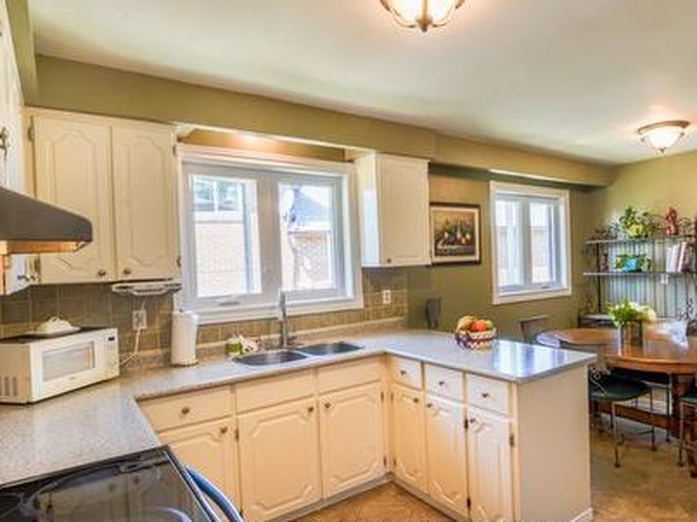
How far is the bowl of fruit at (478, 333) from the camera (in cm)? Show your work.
Endpoints: (454, 331), (497, 331)
Physical span ≈ 24.2 cm
Span in the image = 497 - 454 = 43 px
Focal length ≈ 460 px
Distance = focal length × physical span / span in the image = 460 × 24.2 / 43 = 258.9 cm
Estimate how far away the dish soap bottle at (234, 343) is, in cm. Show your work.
Endpoints: (234, 333), (234, 357)
Physical span ≈ 14.6 cm
Span in the image = 357 - 333 = 24 px
Distance = focal length × physical span / span in the image = 460 × 14.6 / 24 = 279.8 cm
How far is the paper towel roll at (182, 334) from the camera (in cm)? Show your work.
Endpoints: (185, 310), (184, 366)
Physical span ≈ 30.5 cm
Span in the image = √((185 - 184)² + (366 - 310)²) = 56 px
Distance = focal length × physical span / span in the image = 460 × 30.5 / 56 = 250.5 cm
